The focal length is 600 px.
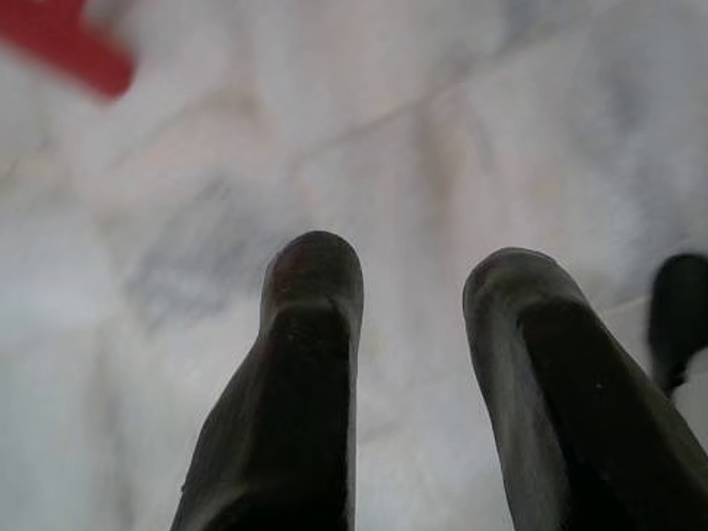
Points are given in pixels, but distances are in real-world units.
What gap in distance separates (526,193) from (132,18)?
1.683ft

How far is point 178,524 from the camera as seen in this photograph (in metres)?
0.063

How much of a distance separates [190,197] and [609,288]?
1.542 ft

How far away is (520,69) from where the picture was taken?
59.7 centimetres

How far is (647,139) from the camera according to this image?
0.573m

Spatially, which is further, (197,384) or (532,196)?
(197,384)

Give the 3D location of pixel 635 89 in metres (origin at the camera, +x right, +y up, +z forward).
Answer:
(0.284, 0.176, 0.573)

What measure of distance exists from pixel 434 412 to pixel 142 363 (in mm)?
347

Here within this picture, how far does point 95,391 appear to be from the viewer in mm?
731

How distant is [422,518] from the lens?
2.098 feet

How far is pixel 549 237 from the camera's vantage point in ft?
1.968

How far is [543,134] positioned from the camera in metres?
0.596

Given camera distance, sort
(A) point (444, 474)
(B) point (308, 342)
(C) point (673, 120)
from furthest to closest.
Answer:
(A) point (444, 474)
(C) point (673, 120)
(B) point (308, 342)

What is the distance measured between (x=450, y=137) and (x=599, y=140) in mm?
151

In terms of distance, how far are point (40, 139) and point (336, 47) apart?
16.00 inches

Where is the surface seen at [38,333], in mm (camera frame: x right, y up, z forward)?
(-395, -86, 757)

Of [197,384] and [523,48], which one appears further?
[197,384]

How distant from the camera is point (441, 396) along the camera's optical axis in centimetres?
63.0

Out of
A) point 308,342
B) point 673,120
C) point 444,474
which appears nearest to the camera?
point 308,342

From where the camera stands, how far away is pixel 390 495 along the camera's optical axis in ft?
2.120

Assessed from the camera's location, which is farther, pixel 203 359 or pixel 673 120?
pixel 203 359

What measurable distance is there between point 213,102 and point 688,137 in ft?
1.665

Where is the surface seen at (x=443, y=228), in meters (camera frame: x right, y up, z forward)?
(0.096, 0.039, 0.624)
